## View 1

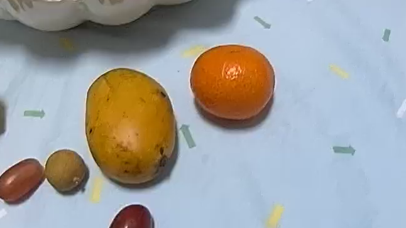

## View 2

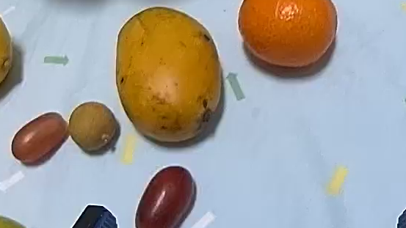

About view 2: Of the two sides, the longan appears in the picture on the left.
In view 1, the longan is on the left.
